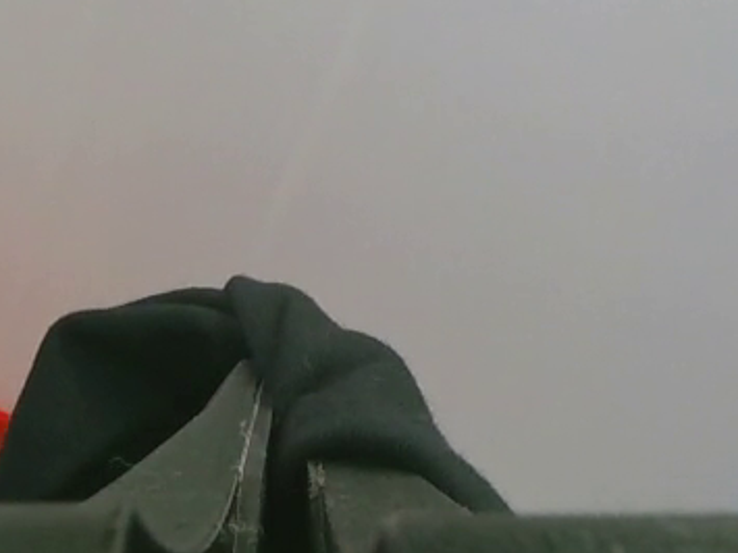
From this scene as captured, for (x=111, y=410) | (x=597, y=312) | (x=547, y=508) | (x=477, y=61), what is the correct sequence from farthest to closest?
(x=547, y=508)
(x=597, y=312)
(x=477, y=61)
(x=111, y=410)

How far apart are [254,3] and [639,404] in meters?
0.415

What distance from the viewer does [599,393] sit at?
2.106 ft

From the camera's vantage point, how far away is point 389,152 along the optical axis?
1.990 ft

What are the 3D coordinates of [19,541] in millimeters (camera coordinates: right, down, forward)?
(-15, 11, 33)

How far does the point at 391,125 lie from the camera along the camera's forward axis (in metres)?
0.599

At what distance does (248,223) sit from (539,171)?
0.737 feet

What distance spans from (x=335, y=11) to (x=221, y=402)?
1.665 feet

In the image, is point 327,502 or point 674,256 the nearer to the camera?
point 327,502

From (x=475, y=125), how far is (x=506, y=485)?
0.295 m

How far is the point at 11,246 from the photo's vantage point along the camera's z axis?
2.257 feet

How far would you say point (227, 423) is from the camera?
0.105 m

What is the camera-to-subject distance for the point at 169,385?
15.9cm

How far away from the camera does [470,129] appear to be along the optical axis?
0.592m

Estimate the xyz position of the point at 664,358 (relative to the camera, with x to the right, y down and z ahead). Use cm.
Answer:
(21.7, 6.1, 62.4)

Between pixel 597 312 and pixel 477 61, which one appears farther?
pixel 597 312

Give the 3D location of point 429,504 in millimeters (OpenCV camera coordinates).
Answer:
(6, 22, 80)

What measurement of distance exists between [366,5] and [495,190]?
0.161 metres

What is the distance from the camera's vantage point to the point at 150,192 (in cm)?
64.8

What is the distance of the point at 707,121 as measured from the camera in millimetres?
564

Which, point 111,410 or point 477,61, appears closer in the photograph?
point 111,410

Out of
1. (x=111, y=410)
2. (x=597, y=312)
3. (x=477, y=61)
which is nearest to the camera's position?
(x=111, y=410)

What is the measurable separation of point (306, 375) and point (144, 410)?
0.167 ft
